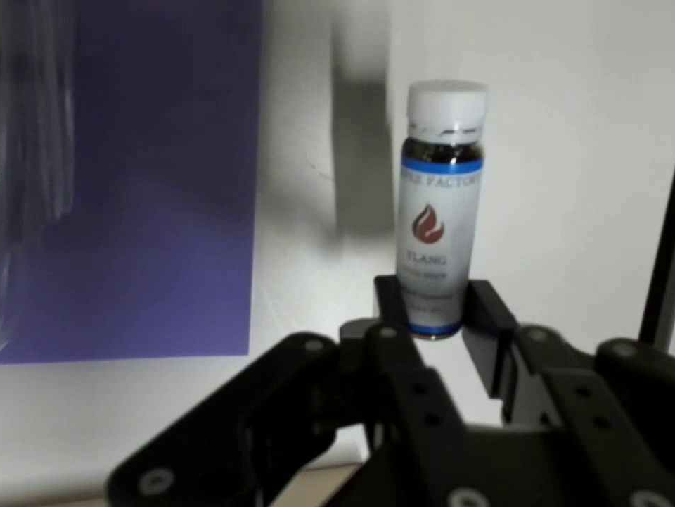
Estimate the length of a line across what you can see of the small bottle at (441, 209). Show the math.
Actual size ≈ 2.2 cm
Endpoints: (398, 206), (476, 212)
Size in pixels = √((476 - 398)² + (212 - 206)²) = 78 px
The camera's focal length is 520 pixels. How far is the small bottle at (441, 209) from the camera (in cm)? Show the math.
Distance from the camera = focal length · actual size / size in pixels = 520 · 2.2 / 78 = 14.7 cm
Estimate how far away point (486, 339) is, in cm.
14.3
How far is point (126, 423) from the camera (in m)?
0.214
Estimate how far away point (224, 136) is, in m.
0.189
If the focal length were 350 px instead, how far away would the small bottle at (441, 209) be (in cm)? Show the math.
Distance from the camera = focal length · actual size / size in pixels = 350 · 2.2 / 78 = 9.9 cm
